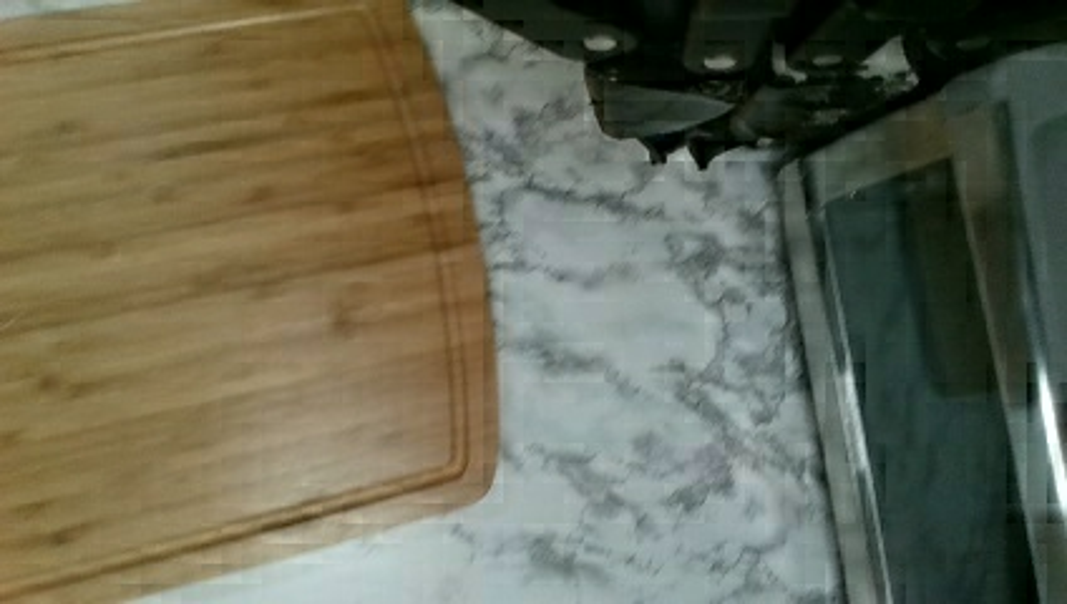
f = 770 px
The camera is 43.7 centimeters above the counter.
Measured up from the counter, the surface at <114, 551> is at 1.8 centimeters.
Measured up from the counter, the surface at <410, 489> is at 1.6 centimeters.
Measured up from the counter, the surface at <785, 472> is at 0.0 centimeters.
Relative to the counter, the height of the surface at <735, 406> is 0.0 centimeters.
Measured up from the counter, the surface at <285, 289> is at 1.9 centimeters.
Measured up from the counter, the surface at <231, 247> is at 1.9 centimeters.
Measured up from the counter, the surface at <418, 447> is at 1.8 centimeters.
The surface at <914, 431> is 5.1 centimeters above the counter.
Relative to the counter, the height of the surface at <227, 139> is 1.9 centimeters.
